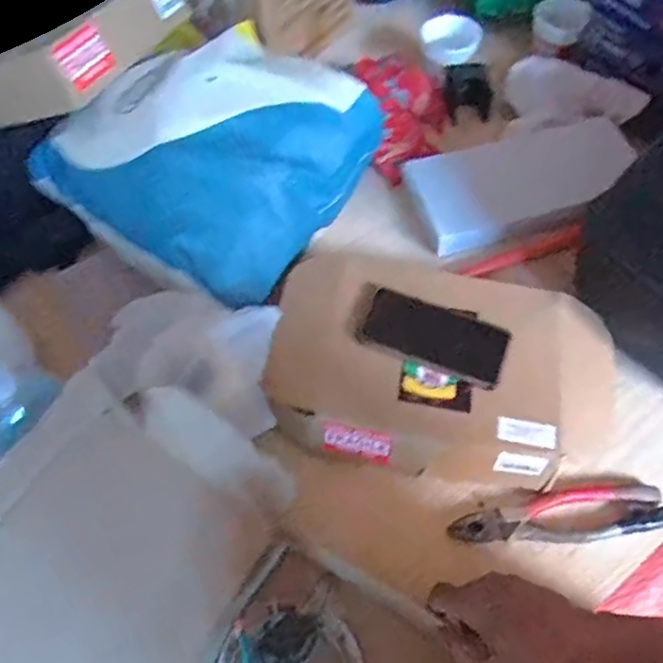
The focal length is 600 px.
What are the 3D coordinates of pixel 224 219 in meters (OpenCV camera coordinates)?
(-0.123, -0.129, 0.692)

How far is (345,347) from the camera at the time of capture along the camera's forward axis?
2.190 feet

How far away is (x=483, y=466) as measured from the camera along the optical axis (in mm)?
654

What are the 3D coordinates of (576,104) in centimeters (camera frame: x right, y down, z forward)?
(38.1, -35.3, 93.4)

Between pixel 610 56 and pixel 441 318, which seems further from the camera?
pixel 610 56

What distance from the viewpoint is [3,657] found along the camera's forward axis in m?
0.501

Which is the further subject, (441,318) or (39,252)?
(39,252)

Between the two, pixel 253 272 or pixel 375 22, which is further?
pixel 375 22

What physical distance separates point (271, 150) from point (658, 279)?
45.1 centimetres

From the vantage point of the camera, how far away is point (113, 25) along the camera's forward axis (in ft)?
2.672

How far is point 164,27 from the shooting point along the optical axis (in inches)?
33.22

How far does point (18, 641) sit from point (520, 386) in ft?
1.764

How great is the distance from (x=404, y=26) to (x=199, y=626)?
0.992 metres

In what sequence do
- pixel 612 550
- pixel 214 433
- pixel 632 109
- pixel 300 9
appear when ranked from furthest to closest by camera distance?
pixel 300 9 > pixel 632 109 > pixel 612 550 > pixel 214 433

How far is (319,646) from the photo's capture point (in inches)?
23.12

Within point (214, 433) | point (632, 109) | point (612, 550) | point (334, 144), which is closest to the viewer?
point (214, 433)

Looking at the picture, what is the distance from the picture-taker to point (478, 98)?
0.981 meters

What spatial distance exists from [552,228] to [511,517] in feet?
1.383

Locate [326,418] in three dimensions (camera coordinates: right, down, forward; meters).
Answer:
(-0.006, 0.096, 0.660)

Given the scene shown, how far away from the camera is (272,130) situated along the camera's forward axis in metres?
0.718

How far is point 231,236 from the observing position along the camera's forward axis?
694 mm

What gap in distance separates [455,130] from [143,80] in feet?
1.691

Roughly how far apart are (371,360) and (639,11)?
644mm
